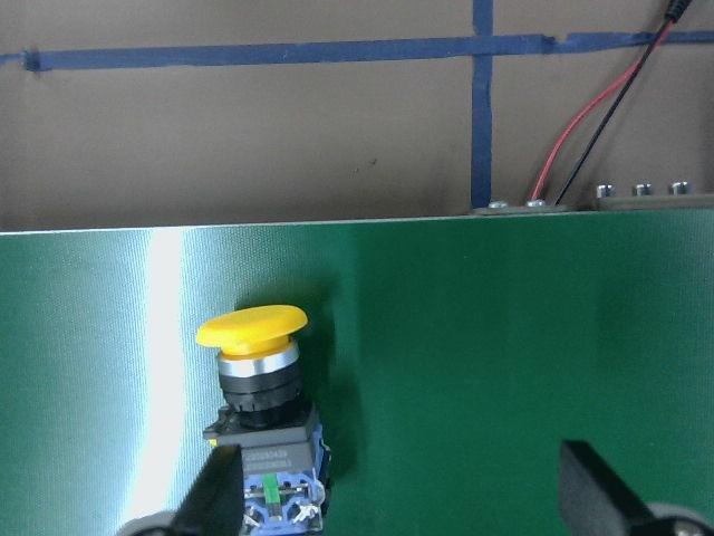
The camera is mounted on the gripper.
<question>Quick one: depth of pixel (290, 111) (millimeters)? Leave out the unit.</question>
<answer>271</answer>
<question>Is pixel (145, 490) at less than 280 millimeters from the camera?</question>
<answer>yes</answer>
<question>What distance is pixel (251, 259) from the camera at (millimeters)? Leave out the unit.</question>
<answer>204</answer>
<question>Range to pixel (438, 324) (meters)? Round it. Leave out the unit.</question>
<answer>0.20</answer>
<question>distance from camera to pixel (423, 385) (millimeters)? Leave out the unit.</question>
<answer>203</answer>
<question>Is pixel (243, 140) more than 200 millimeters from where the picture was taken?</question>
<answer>yes</answer>
